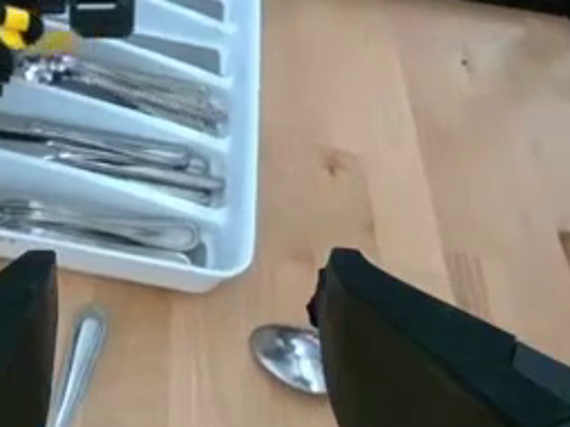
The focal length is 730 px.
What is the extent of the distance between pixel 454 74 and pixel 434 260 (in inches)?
7.57

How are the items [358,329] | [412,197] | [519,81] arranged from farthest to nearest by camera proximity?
[519,81], [412,197], [358,329]

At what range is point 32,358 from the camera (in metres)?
0.08

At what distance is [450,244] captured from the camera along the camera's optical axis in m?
0.54

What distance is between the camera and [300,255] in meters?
0.49

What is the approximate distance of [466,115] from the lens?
0.61 metres

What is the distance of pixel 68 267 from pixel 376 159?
0.25 m

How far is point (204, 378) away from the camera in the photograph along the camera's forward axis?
42.2 centimetres

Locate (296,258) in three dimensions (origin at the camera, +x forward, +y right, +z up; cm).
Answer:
(48.7, 0.5, -2.8)

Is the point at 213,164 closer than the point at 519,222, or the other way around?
the point at 213,164

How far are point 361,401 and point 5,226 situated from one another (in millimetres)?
354

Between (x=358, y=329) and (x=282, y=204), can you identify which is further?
(x=282, y=204)

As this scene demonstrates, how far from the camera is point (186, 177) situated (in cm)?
47.4

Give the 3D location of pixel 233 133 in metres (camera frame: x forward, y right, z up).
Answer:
(0.496, -0.036, 0.055)

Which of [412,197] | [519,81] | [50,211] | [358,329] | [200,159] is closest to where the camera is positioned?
[358,329]

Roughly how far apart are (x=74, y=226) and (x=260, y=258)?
0.12m

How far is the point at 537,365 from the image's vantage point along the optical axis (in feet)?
0.25

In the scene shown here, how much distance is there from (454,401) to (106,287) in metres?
0.38

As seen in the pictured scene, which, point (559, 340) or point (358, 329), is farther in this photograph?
point (559, 340)

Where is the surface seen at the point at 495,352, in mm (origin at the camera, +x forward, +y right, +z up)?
(77, 20, -13)

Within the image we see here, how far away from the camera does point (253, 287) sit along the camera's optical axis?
0.47 m

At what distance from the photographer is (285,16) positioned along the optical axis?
61.8 cm

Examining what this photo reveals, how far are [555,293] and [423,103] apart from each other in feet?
0.56
